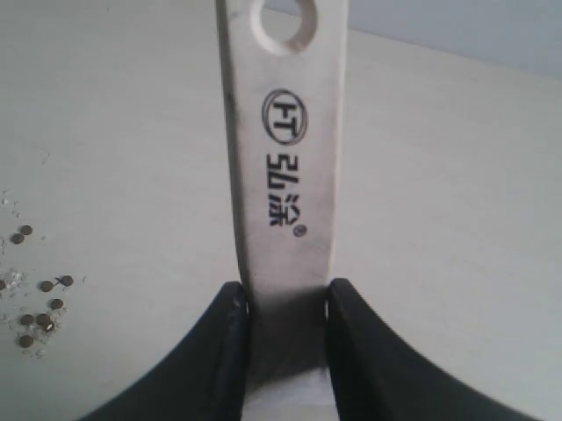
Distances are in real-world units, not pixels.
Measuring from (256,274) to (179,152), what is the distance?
0.323m

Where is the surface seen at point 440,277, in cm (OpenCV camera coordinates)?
(13.5, 7.1, 36.5)

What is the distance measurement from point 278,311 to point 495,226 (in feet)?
1.164

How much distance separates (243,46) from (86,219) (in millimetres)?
318

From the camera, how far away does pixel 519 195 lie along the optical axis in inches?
16.72

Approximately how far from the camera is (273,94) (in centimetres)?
8.5

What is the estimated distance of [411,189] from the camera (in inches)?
16.26

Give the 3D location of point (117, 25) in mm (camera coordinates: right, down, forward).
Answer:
(-184, -190, 495)

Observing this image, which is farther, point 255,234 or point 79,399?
point 79,399

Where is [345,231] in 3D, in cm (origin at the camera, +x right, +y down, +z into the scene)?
(5.8, 3.3, 37.9)

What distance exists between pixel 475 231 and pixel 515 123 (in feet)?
0.536

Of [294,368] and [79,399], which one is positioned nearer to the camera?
[294,368]

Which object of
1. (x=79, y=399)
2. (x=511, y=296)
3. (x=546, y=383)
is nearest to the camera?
(x=79, y=399)

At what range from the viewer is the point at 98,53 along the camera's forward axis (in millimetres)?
466

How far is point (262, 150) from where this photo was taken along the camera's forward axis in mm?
89

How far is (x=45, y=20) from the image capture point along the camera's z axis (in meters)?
0.487

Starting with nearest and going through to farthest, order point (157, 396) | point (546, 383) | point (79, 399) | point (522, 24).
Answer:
point (157, 396) < point (79, 399) < point (546, 383) < point (522, 24)

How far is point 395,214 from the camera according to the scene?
395 mm

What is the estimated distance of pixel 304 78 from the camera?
0.280 feet

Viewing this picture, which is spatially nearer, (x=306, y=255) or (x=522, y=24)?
(x=306, y=255)

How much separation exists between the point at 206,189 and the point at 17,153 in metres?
0.170

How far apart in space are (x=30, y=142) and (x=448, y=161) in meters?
0.397

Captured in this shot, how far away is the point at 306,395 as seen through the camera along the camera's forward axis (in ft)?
0.382
